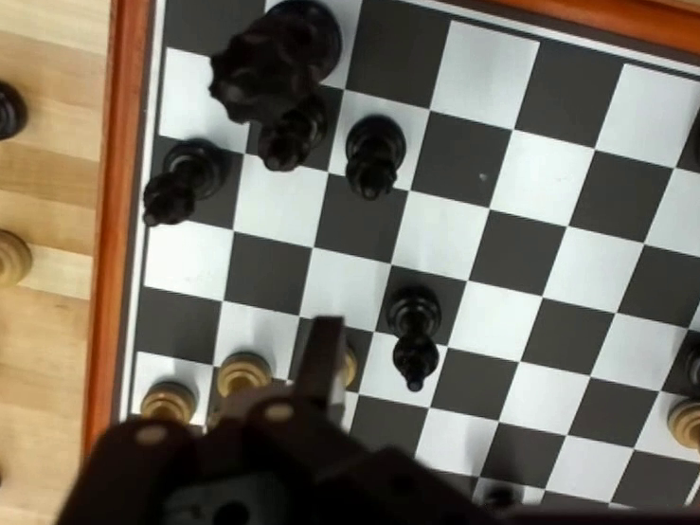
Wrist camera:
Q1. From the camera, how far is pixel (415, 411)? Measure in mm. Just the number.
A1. 378

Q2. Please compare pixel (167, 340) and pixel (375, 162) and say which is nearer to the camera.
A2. pixel (375, 162)

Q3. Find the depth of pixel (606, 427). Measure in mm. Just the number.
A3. 371

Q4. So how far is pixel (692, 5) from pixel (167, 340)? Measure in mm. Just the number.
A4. 298

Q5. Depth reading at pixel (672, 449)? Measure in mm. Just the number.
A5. 372

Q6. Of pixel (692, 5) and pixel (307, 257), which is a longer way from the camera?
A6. pixel (307, 257)

